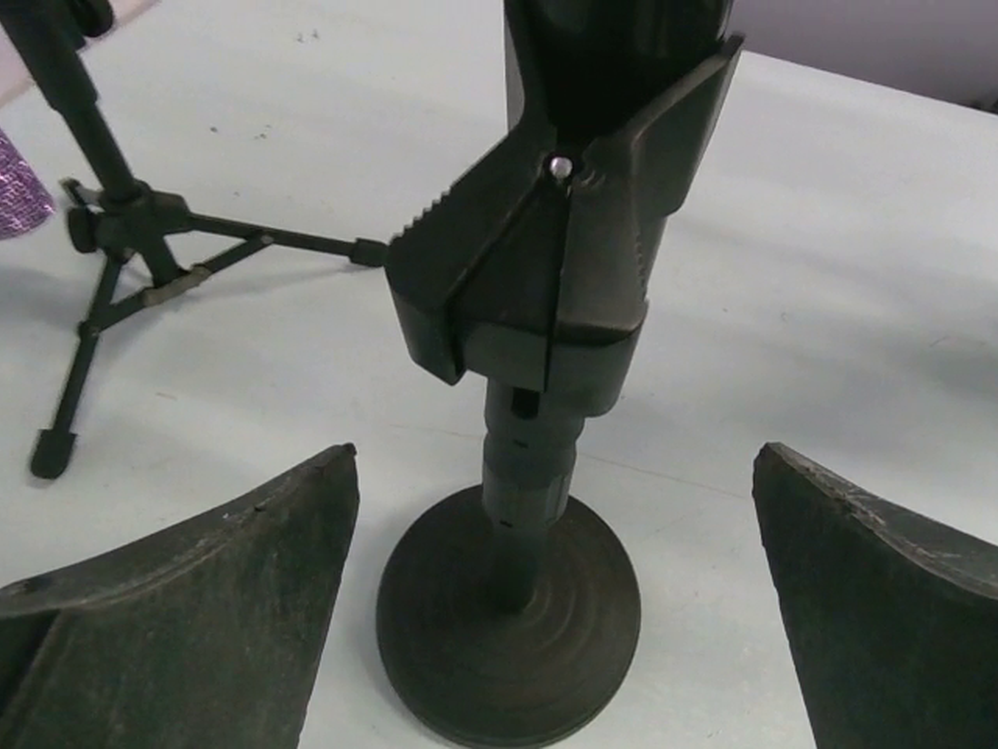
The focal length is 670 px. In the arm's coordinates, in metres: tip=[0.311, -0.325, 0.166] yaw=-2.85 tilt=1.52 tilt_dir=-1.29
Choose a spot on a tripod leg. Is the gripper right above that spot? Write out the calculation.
Tripod leg: pixel (50, 459)
Spot straight below the gripper: (555, 461)
Offset right in the image: about -0.215 m
Offset up in the image: about 0.074 m
Image right, in the arm's axes = (cos(yaw), sin(yaw)) = (cos(-2.85), sin(-2.85)) = (-0.958, -0.287)
Image up, in the arm's axes = (-sin(yaw), cos(yaw)) = (0.287, -0.958)
Move = offset right * image right + offset up * image up = -0.215 * (-0.958, -0.287) + 0.074 * (0.287, -0.958) = (0.227, -0.009) m
New position = tip + move = (0.311, -0.325) + (0.227, -0.009) = (0.538, -0.334) m
Distance to move = sqrt(0.227^2 + (-0.009)^2) = 0.227 m
Lined up (within 0.02 m)? 0.227 >= 0.02, so no
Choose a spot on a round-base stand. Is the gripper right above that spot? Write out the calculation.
Round-base stand: pixel (506, 679)
Spot straight below the gripper: (555, 461)
Offset right in the image: about -0.010 m
Offset up in the image: about -0.013 m
Image right, in the arm's axes = (cos(yaw), sin(yaw)) = (cos(-2.85), sin(-2.85)) = (-0.958, -0.287)
Image up, in the arm's axes = (-sin(yaw), cos(yaw)) = (0.287, -0.958)
Move = offset right * image right + offset up * image up = -0.010 * (-0.958, -0.287) + (-0.013) * (0.287, -0.958) = (0.006, 0.015) m
New position = tip + move = (0.311, -0.325) + (0.006, 0.015) = (0.317, -0.310) m
Distance to move = sqrt(0.006^2 + 0.015^2) = 0.016 m
Lined up (within 0.02 m)? 0.016 < 0.02, so yes
